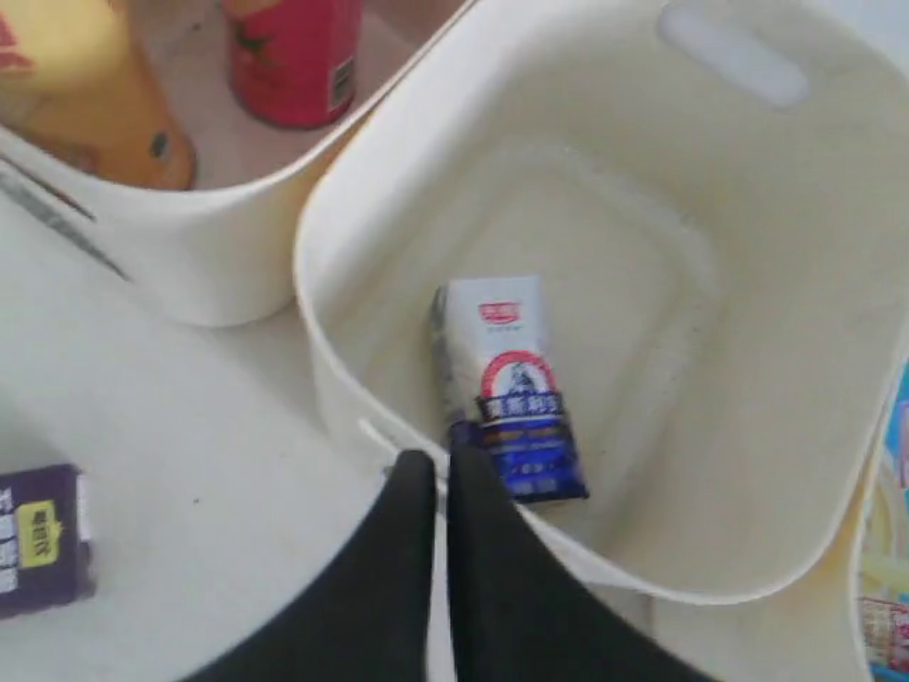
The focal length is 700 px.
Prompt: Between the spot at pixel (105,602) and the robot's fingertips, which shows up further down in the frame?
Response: The spot at pixel (105,602)

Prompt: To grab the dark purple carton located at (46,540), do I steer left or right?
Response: Left

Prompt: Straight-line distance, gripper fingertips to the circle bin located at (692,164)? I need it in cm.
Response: 30 cm

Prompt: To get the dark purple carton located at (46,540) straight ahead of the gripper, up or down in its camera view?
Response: Down

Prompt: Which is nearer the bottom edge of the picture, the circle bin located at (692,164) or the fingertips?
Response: The fingertips

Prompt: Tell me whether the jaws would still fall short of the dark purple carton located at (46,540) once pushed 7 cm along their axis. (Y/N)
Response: Y

